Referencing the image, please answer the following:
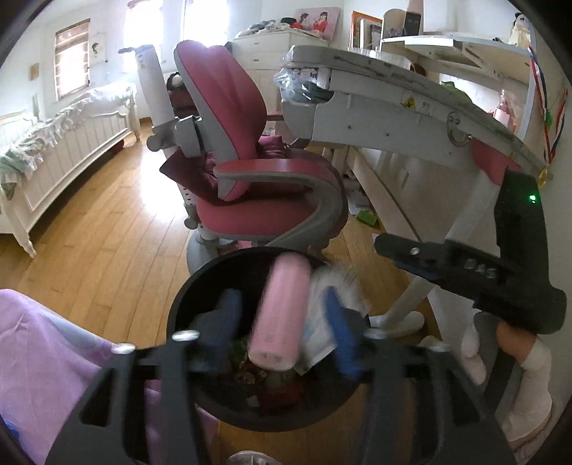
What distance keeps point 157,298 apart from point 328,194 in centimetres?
75.4

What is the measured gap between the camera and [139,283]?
0.791 metres

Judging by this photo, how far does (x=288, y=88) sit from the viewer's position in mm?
331

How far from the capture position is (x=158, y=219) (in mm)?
1089

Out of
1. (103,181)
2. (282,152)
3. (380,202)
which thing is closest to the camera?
(282,152)

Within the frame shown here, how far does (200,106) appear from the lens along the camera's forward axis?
0.338 m

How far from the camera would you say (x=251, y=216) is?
0.496 meters

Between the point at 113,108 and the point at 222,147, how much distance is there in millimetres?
2177

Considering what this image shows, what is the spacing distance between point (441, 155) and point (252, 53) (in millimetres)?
2221

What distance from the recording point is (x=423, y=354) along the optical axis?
63mm

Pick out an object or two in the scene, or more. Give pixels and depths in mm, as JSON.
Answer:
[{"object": "wood floor", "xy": [107, 222], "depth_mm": 1036}]

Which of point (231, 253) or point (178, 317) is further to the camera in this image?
point (231, 253)

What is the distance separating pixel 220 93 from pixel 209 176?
0.234 metres

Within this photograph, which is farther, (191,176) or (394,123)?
(191,176)

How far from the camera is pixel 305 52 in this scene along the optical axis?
0.437 feet

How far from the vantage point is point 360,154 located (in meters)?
1.188

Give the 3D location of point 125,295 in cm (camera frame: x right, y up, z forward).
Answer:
(-65.4, -23.2, 73.8)

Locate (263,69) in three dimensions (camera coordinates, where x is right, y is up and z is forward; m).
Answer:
(-0.175, 1.631, 1.659)
